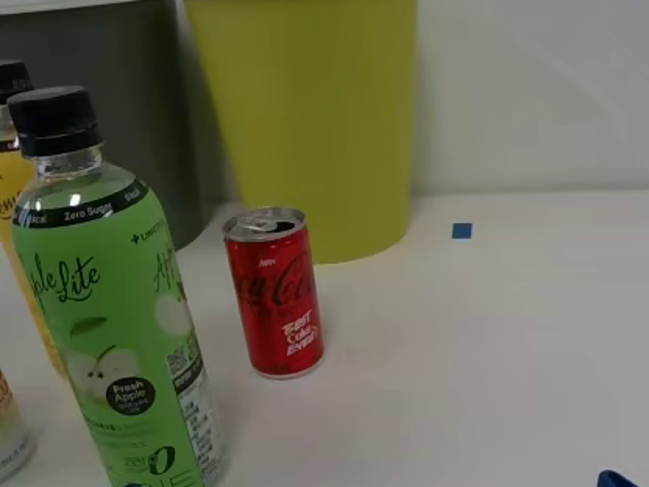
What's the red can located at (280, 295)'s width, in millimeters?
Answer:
50 millimeters
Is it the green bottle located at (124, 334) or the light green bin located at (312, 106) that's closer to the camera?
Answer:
the green bottle
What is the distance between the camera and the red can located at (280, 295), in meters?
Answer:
0.38 meters
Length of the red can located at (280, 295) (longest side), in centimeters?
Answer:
11 centimeters
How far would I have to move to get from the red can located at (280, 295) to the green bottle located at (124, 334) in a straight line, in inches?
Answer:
5 inches
